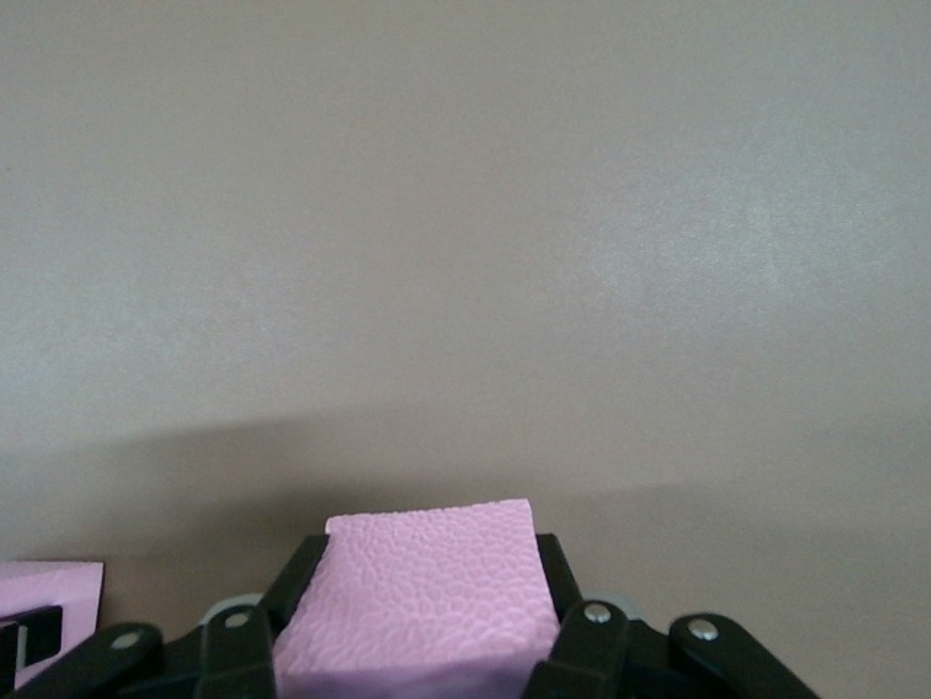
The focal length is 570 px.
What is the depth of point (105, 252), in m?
0.294
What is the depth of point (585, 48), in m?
0.267
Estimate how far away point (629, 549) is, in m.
0.256
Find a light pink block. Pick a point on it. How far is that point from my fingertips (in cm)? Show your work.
Where the fingertips would meet: at (431, 557), depth ≈ 16.4 cm
Light pink block: at (428, 603), depth ≈ 12.2 cm
Ahead = object depth − fingertip depth = 12.2 − 16.4 = -4.2 cm
Right of the fingertips ≈ 0.2 cm
Down from the fingertips ≈ -0.5 cm
Straight-line distance = √(ahead² + right² + down²) = √((-4.2)² + 0.2² + (-0.5)²) = 4.2 cm
